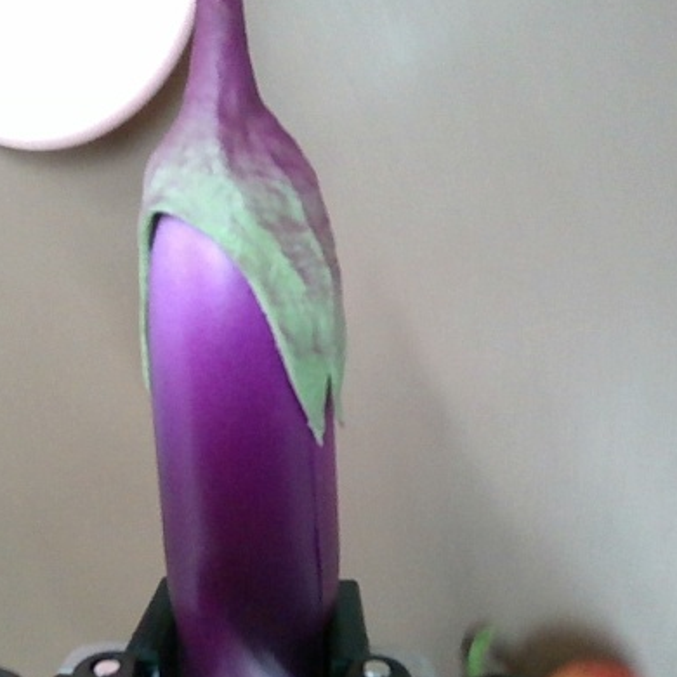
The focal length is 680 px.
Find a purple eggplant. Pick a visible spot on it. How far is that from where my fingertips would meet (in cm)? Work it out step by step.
Where the fingertips would meet: pixel (258, 643), depth ≈ 16.4 cm
Purple eggplant: pixel (243, 339), depth ≈ 10.5 cm
Ahead = object depth − fingertip depth = 10.5 − 16.4 = -5.9 cm
Right of the fingertips ≈ 0.2 cm
Down from the fingertips ≈ -7.0 cm
Total distance = √(ahead² + right² + down²) = √((-5.9)² + 0.2² + (-7.0)²) = 9.2 cm
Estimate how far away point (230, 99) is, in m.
0.105
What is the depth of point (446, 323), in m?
0.373
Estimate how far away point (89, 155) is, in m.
0.388
